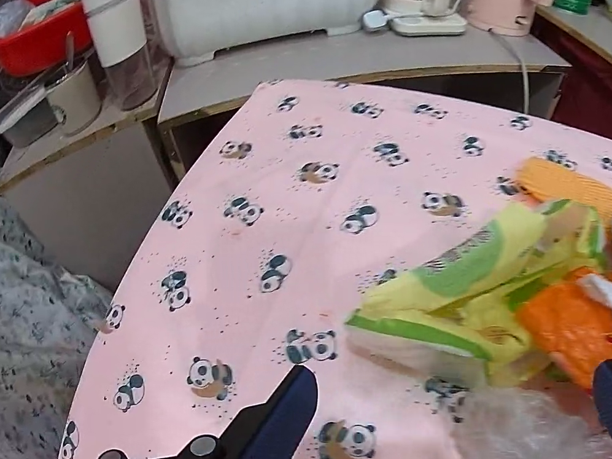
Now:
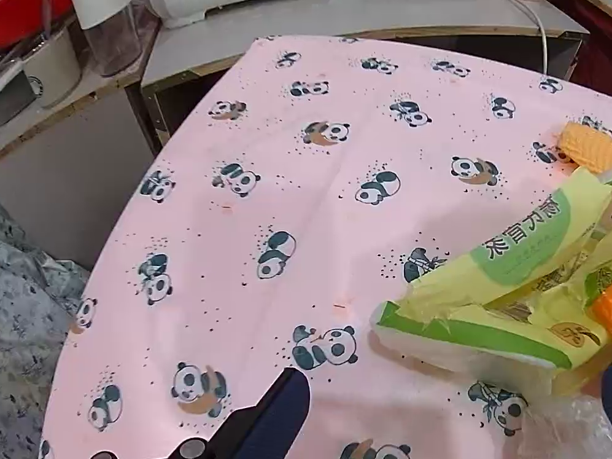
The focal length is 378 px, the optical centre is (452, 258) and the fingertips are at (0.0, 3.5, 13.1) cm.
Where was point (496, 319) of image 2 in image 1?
[434, 321]
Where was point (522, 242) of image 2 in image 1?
[458, 262]
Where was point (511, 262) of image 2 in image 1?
[448, 278]
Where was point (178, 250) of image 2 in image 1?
[195, 268]
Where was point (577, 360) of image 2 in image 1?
[503, 356]
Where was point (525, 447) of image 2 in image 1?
[465, 429]
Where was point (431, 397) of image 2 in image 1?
[393, 388]
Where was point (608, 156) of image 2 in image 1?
[563, 187]
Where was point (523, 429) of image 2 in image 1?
[465, 414]
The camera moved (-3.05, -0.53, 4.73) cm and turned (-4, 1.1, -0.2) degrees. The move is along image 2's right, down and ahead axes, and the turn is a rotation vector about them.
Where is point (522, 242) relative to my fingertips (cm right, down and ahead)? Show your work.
In image 1: (458, 262)
Lens distortion: small
Without the rotation = (458, 262) rotated by (4, -1.1, 0.2) degrees = (451, 236)
Disparity in x = 451 - 522 = -71 px
Pixels from centre = 451 - 452 = -1 px
Depth = (focal length · move right - pixels from centre · move ahead) / disparity = (378 · (-3.05) - (-1) · 4.73) / (-71) = (-1152.9 - (-4.73)) / (-71) = -1148.17 / (-71) = 16.2 cm
Right of the camera = (x - centre x) · depth / focal length = (522 - 452) · 16.2 / 378 = 3.0 cm
Down from the camera = (y - centre y) · depth / focal length = (242 - 258) · 16.2 / 378 = -0.7 cm
From the fingertips = (right, down, depth) - fingertips = (3.0, -0.7, 16.2) - (0.0, 3.5, 13.1) = (3.0, -4.2, 3.1) cm
If I closed now, would that point be between the fingertips? no
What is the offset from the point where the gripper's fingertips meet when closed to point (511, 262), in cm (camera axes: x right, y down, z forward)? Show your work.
In image 1: (448, 278)
Lens distortion: small
Without the rotation = (448, 278) rotated by (4, -1.1, 0.2) degrees = (441, 252)
Disparity in x = 441 - 511 = -70 px
Pixels from centre = 441 - 452 = -11 px
Depth = (focal length · move right - pixels from centre · move ahead) / disparity = (378 · (-3.05) - (-11) · 4.73) / (-70) = (-1152.9 - (-52.03)) / (-70) = -1100.87 / (-70) = 15.7 cm
Right of the camera = (x - centre x) · depth / focal length = (511 - 452) · 15.7 / 378 = 2.5 cm
Down from the camera = (y - centre y) · depth / focal length = (262 - 258) · 15.7 / 378 = 0.2 cm
From the fingertips = (right, down, depth) - fingertips = (2.5, 0.2, 15.7) - (0.0, 3.5, 13.1) = (2.5, -3.3, 2.6) cm
If I closed now, would that point be between the fingertips? no
